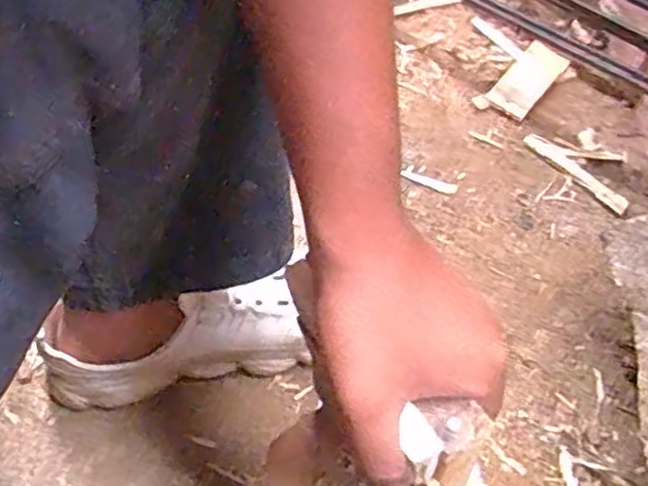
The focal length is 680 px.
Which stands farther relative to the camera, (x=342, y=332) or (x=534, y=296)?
(x=534, y=296)

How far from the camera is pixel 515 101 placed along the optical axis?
80.2cm

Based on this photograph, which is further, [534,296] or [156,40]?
[534,296]

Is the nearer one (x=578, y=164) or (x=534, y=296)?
(x=534, y=296)

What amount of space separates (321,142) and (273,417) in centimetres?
36.1

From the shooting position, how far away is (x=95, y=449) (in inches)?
22.61

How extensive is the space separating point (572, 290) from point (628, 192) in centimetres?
15.0

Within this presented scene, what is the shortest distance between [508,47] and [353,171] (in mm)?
657

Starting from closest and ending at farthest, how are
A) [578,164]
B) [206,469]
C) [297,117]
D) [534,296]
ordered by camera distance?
[297,117] → [206,469] → [534,296] → [578,164]

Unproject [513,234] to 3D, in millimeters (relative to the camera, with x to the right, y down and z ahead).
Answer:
(192, -8, 693)

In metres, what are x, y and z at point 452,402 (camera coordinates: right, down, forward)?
(0.058, 0.072, 0.306)

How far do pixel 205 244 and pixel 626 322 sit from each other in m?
0.396

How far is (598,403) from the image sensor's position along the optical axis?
57.9cm

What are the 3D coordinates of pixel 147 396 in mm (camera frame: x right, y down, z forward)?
(-156, 135, 596)

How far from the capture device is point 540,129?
2.568ft

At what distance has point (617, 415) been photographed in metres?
0.570

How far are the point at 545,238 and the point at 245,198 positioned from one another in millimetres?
370

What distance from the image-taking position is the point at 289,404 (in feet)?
1.938

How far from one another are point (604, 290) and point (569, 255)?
1.95 inches

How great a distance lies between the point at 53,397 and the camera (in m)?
0.604

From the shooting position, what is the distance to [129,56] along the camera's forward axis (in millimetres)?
317

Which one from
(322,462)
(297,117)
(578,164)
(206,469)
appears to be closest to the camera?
(297,117)

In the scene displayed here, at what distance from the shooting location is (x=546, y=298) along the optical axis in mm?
642
